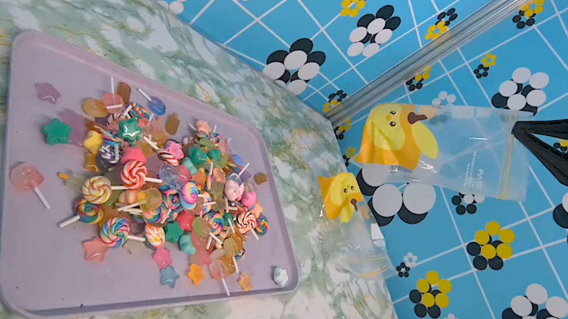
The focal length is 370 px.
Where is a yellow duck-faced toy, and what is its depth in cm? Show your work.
Position in the image: (396, 140)
Edges: (364, 131), (435, 139)
Size in pixels = √((435 - 364)² + (139 - 131)²) = 71 px
Actual size ≈ 9.1 cm
Depth = focal length × actual size / size in pixels = 370 × 9.1 / 71 = 47.4 cm
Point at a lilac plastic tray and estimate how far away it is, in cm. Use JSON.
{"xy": [51, 285], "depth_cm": 29.9}
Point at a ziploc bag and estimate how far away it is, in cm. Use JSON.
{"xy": [451, 147], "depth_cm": 46.7}
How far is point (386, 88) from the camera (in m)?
1.002
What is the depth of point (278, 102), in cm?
81.9
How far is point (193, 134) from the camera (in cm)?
52.6
